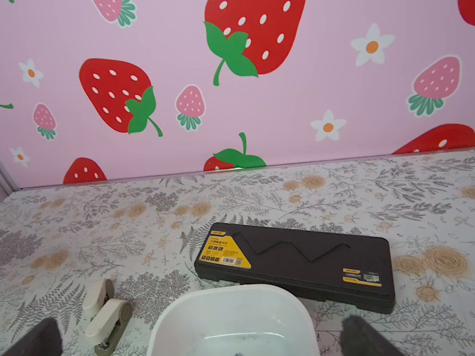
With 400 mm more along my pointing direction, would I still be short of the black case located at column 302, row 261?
no
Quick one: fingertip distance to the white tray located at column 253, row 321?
268 mm
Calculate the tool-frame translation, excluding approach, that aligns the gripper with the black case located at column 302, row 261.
right by 135 mm and down by 181 mm
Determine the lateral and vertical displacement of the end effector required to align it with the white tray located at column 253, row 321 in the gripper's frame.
right by 63 mm and down by 205 mm
